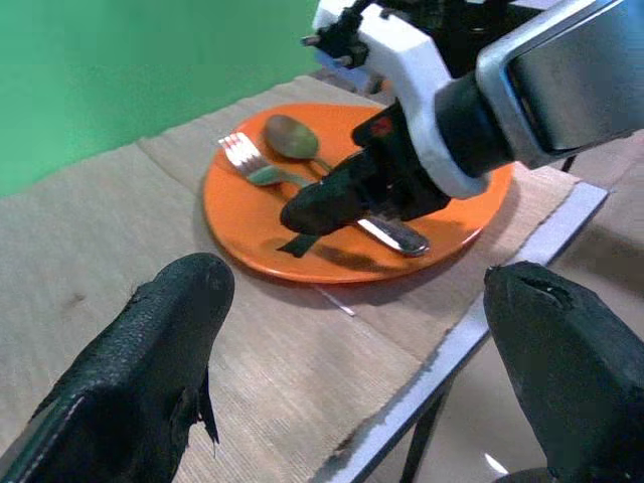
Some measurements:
Seen from the camera, pixel [101, 227] lies at a depth of 30.6 centimeters.
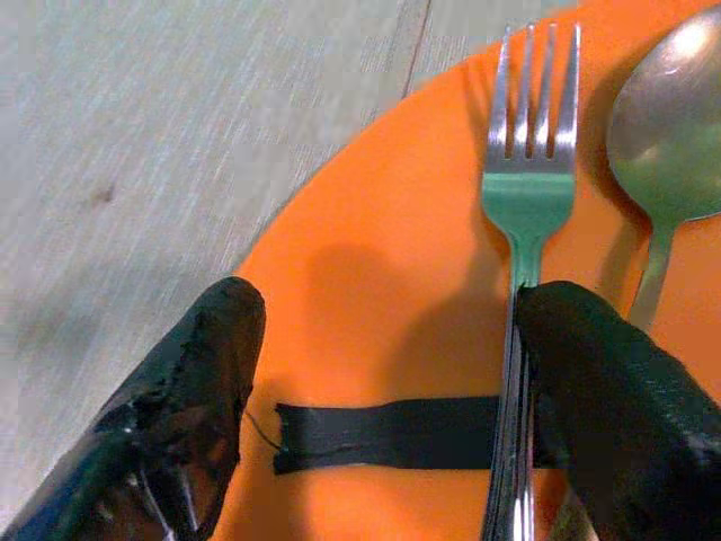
Seen from the camera, pixel [278, 374] lies at a depth of 12.1 centimeters.
